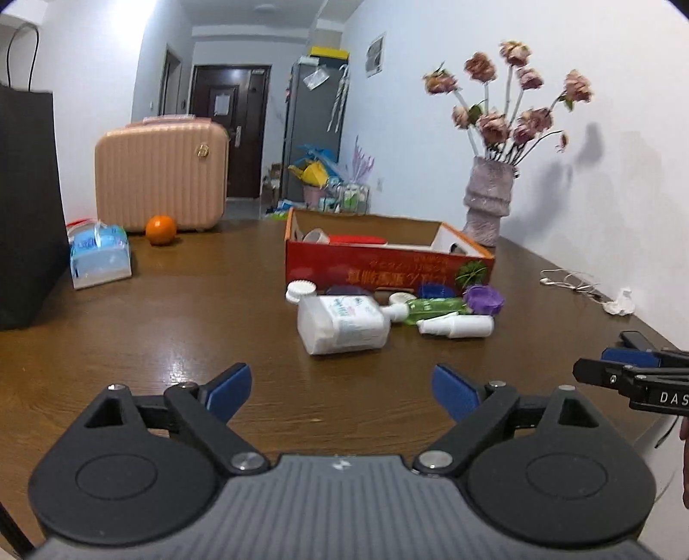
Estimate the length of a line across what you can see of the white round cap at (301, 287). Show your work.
True size: about 4.4 cm
Edge pixels: (285, 297), (312, 282)
Apparent size = sqrt((312 - 285)^2 + (297 - 282)^2) = 31 px
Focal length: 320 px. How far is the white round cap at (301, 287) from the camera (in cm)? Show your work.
Depth = focal length * true size / apparent size = 320 * 4.4 / 31 = 45.4 cm
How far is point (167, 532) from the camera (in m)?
0.034
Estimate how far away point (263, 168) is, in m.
4.670
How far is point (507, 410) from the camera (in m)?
0.078
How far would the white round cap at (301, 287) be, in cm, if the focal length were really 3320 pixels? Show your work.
Depth = focal length * true size / apparent size = 3320 * 4.4 / 31 = 471.2 cm
